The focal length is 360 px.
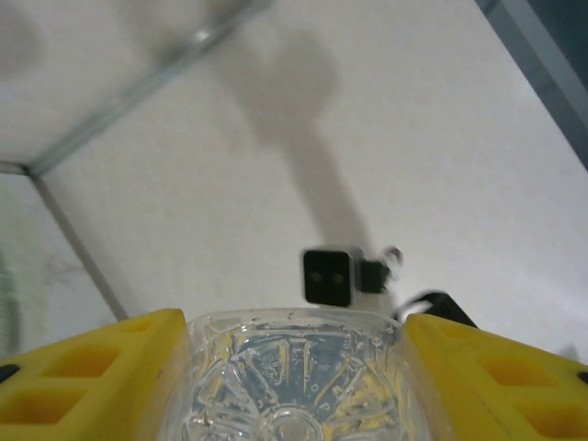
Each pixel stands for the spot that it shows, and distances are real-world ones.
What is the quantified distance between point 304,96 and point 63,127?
0.504 m

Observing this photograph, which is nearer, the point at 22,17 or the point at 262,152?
the point at 22,17

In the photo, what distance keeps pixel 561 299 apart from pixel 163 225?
2.683 ft

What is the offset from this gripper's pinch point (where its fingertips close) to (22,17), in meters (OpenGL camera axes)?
(-0.361, 0.298, -0.381)

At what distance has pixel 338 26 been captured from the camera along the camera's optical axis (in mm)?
708

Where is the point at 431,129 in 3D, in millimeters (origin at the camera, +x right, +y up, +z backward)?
(271, 176, -701)

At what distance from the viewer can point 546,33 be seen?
2064mm

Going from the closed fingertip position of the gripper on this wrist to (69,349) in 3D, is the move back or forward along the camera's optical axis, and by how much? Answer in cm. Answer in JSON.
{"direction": "back", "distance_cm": 2.4}

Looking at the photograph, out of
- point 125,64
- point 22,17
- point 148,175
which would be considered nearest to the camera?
point 22,17

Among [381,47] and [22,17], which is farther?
[381,47]

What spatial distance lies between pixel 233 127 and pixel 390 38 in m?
0.356

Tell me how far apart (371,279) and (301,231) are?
19.01 inches

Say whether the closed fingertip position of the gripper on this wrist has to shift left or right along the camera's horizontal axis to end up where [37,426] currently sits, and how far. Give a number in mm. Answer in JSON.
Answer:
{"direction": "left", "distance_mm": 37}

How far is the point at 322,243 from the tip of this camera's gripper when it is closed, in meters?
0.645

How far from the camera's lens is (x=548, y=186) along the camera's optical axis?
683mm

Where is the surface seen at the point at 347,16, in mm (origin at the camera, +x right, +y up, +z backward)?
(109, 399, -705)

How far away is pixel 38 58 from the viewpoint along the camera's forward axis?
1.799 feet

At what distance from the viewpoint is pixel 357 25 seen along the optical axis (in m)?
0.704

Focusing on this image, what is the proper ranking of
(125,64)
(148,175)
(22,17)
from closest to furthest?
(22,17) < (125,64) < (148,175)

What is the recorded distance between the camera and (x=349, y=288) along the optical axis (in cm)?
25.1

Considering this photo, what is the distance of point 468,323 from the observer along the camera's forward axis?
275 millimetres

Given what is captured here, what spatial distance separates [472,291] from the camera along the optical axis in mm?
707

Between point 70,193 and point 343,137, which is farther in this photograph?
point 70,193

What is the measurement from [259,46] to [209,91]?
0.138 meters

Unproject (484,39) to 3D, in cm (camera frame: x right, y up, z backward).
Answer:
(36.6, 34.3, -67.9)

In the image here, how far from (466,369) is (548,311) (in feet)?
2.623

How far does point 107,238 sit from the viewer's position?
792 millimetres
